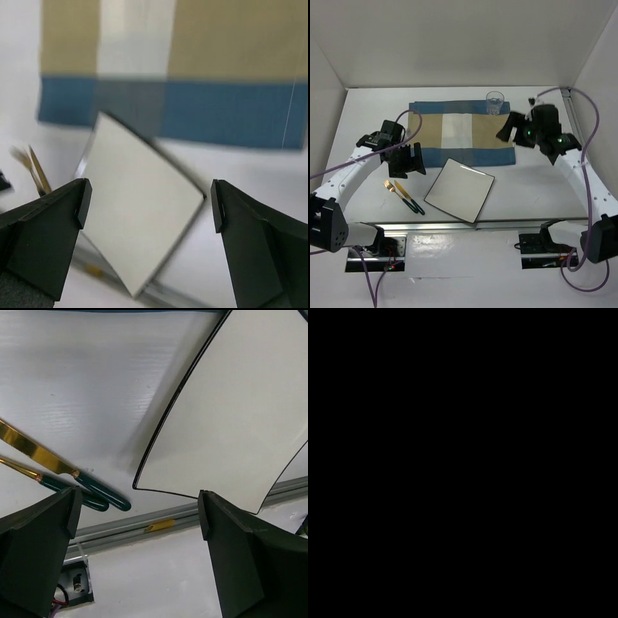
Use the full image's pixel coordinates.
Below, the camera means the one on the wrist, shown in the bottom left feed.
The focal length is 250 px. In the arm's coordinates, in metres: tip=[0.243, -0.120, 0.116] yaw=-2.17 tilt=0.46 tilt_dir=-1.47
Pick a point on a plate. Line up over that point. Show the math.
Plate: pixel (250, 420)
Spot straight below the gripper: (100, 423)
Gap right in the image ≈ 0.174 m
Gap up in the image ≈ -0.021 m
Image right, in the arm's axes = (cos(yaw), sin(yaw)) = (cos(-2.17), sin(-2.17)) = (-0.564, -0.826)
Image up, in the arm's axes = (-sin(yaw), cos(yaw)) = (0.826, -0.564)
Move = gap right × image right + gap up × image up = 0.174 × (-0.564, -0.826) + (-0.021) × (0.826, -0.564) = (-0.115, -0.132) m
Target = tip + move = (0.243, -0.120) + (-0.115, -0.132) = (0.128, -0.252) m
Length of the move = √((-0.115)² + (-0.132)²) = 0.175 m
Already lined up (within 0.02 m)? 0.175 ≥ 0.02, so no
